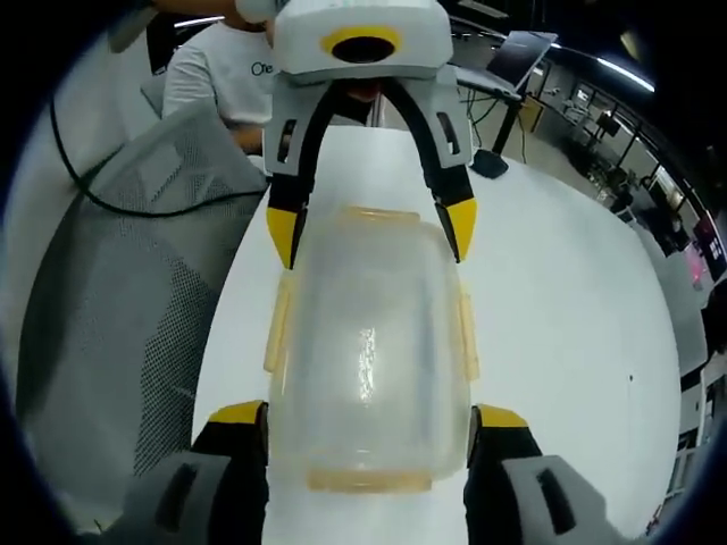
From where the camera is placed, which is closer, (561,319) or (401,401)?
(401,401)

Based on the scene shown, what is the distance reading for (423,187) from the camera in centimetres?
31.0

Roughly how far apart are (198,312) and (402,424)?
0.223m

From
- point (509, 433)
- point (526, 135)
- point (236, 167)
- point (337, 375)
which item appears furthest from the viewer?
point (526, 135)

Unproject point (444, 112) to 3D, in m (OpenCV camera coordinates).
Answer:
(0.044, -0.098, 0.101)

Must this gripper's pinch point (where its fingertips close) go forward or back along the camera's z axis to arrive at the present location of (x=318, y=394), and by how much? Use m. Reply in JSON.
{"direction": "forward", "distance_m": 0.021}

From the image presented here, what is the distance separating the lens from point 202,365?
17.3cm

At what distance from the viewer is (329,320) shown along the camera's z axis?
0.581 feet

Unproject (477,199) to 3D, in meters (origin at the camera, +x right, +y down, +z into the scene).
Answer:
(0.168, -0.135, 0.313)

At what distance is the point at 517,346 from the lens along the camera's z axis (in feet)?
0.670

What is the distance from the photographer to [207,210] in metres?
0.230

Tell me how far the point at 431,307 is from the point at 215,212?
10.41 inches

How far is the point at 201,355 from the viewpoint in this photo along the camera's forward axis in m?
0.200

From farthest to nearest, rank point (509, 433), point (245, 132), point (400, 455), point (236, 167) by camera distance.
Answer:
point (245, 132)
point (236, 167)
point (400, 455)
point (509, 433)

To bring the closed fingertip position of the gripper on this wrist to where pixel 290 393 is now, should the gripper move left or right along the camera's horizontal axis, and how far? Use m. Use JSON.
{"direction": "left", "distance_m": 0.063}

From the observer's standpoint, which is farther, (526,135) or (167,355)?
(526,135)

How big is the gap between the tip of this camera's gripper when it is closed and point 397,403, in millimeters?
30

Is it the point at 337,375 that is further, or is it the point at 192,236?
the point at 192,236

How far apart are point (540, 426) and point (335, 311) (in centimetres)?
23.3

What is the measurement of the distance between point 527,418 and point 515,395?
30mm

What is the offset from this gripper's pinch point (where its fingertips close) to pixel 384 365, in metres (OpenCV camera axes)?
(0.002, -0.002, 0.033)

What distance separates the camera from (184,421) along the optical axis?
15.8 cm

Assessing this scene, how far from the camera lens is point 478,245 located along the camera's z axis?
265 millimetres

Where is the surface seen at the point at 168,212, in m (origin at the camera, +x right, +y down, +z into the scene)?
(-0.211, -0.082, 0.183)

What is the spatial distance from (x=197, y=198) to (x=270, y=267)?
133 mm

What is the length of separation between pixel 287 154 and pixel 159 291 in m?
0.185

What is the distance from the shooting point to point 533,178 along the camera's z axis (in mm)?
392
